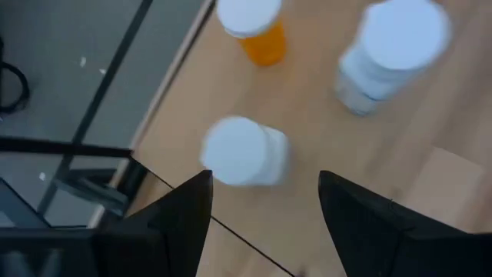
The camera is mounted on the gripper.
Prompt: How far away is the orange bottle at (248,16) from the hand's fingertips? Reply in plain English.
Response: The distance from the fingertips to the orange bottle at (248,16) is 12 centimetres.

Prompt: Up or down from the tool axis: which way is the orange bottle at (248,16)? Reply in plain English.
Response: To aim directly at the orange bottle at (248,16), the end effector must shift, in its own frame, up.

